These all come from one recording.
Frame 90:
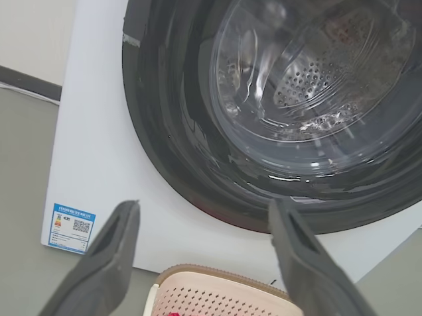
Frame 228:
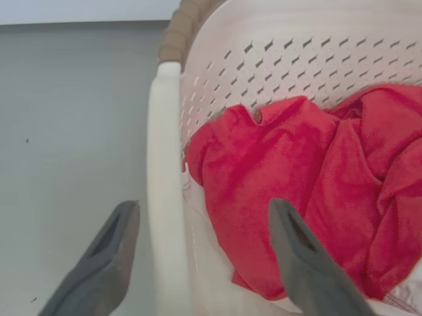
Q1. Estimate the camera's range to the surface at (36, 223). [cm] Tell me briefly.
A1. About 25.4 cm from the camera.

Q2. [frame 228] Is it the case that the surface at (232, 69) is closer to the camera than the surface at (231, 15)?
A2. no

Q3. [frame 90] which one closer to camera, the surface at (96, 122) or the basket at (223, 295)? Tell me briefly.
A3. The surface at (96, 122), I think.

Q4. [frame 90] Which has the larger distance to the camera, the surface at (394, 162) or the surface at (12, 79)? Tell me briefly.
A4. I think the surface at (12, 79).

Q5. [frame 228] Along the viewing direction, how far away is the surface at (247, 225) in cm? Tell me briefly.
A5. The depth is 23.9 cm.

